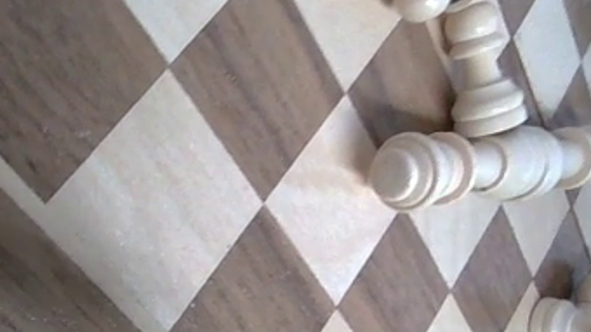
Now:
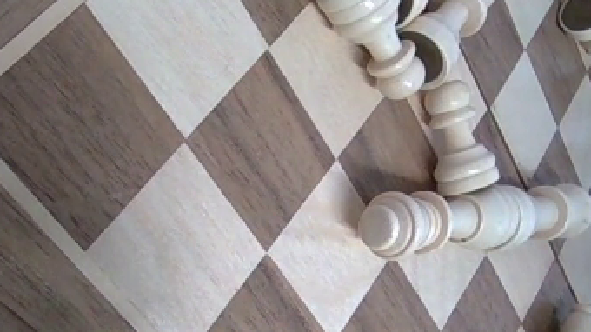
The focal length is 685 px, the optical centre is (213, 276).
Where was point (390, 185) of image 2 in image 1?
[403, 124]
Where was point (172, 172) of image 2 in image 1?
[154, 106]
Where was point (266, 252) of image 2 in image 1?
[264, 203]
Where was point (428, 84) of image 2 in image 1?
[454, 5]
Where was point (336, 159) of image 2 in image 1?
[345, 92]
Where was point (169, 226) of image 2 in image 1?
[149, 172]
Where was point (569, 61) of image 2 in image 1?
out of view
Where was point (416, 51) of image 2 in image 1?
out of view
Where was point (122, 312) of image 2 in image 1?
[93, 276]
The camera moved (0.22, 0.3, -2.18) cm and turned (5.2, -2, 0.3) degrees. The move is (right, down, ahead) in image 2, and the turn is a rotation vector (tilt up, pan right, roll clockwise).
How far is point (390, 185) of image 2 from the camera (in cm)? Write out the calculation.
Match in image 1: (403, 124)
Lens distortion: small
Without the rotation = (403, 124) rotated by (-5.2, 2, -0.3) degrees = (425, 186)
Shift in x = 425 - 390 = 35 px
Pixels from centre = 425 - 213 = 212 px
Depth = (focal length · move right - pixels from centre · move ahead) / shift = (685 · 0.22 - 212 · (-2.18)) / 35 = (150.7 - (-462.16)) / 35 = 612.86 / 35 = 17.5 cm
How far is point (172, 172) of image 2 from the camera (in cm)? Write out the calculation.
Match in image 1: (154, 106)
Lens distortion: small
Without the rotation = (154, 106) rotated by (-5.2, 2, -0.3) degrees = (178, 171)
Shift in x = 178 - 172 = 6 px, too small to triangulate
Estimated depth ≈ 13.0 cm
